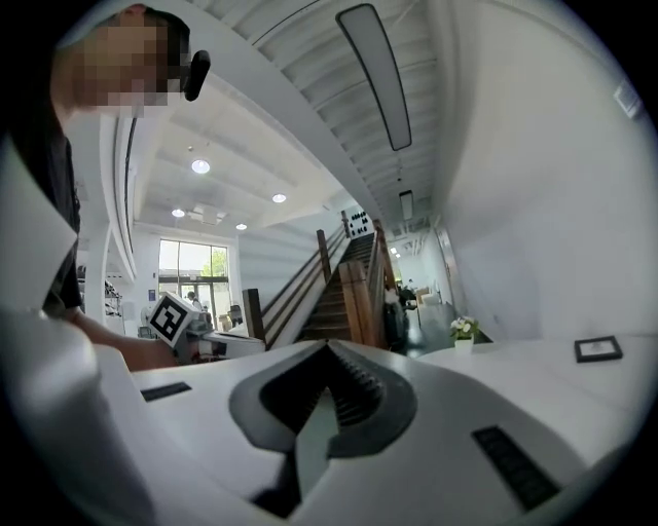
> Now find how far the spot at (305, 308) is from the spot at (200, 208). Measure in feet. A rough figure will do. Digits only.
20
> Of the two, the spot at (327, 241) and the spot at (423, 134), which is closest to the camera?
spot at (423, 134)
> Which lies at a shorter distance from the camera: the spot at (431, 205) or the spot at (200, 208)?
spot at (431, 205)
